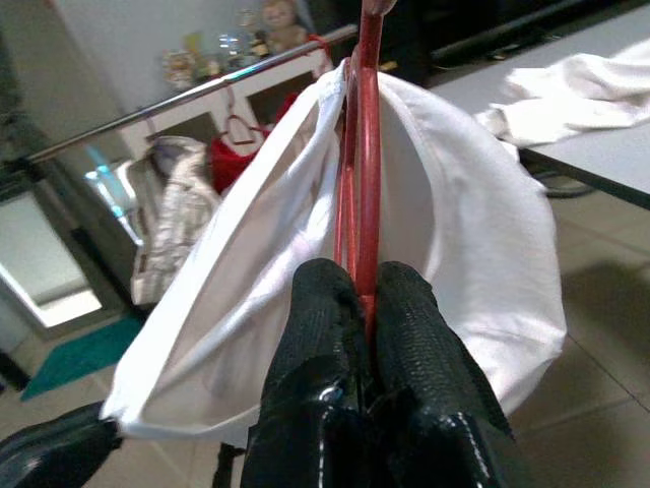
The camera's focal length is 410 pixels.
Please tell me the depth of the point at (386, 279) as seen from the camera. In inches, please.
approximately 3.3 inches
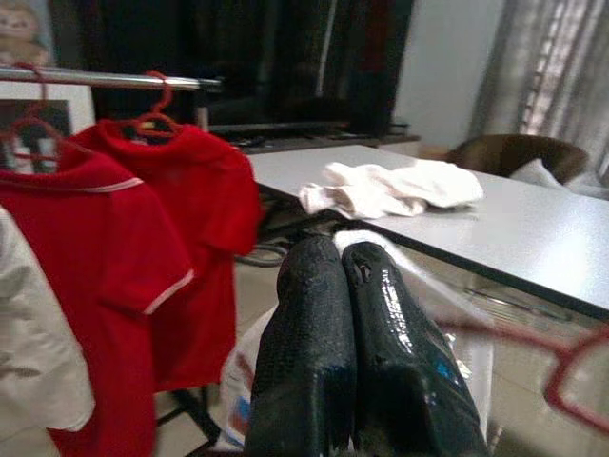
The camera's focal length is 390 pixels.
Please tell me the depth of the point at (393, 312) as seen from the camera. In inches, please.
approximately 2.6 inches
